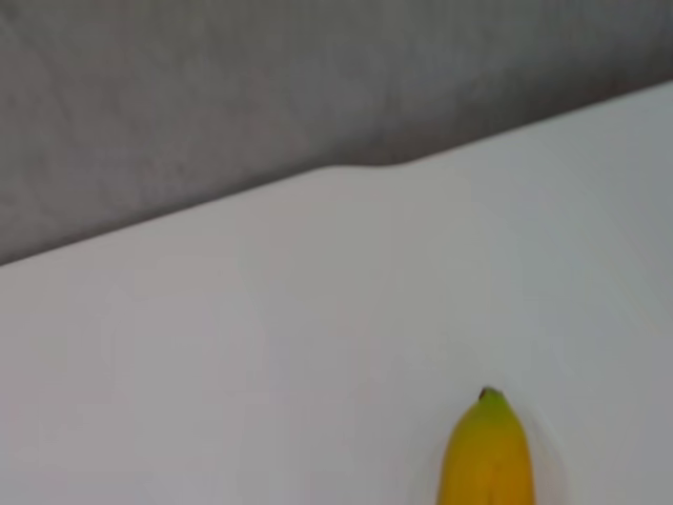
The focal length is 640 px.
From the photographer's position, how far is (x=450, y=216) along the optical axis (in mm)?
403

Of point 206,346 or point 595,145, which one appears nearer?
point 206,346

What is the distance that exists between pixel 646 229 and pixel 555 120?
4.24 inches

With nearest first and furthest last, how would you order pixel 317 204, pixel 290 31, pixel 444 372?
pixel 444 372 → pixel 290 31 → pixel 317 204

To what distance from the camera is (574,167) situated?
1.343ft

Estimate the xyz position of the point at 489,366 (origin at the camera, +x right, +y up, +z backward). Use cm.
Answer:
(8.2, -5.7, -33.1)

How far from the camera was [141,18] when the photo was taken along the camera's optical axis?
363mm

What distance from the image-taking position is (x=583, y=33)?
416 millimetres

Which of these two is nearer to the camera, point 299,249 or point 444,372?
point 444,372

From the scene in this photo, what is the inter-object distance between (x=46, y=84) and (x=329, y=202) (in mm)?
184

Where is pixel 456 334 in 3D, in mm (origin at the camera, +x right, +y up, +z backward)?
(69, -43, -347)

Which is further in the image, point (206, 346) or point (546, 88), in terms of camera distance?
point (546, 88)

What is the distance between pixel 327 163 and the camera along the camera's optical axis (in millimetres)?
443

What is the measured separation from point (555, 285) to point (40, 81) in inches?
12.43

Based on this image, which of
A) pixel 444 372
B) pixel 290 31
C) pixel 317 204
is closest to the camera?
pixel 444 372

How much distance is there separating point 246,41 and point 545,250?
21.3 cm

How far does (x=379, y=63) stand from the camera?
40.4 cm

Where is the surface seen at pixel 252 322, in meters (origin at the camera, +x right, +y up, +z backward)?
(-0.045, -0.040, -0.377)

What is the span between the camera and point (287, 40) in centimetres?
38.4

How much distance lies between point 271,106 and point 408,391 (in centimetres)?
19.9

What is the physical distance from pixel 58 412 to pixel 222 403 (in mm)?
96

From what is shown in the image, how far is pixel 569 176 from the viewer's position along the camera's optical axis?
40.6 centimetres

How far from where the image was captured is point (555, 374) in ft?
1.05
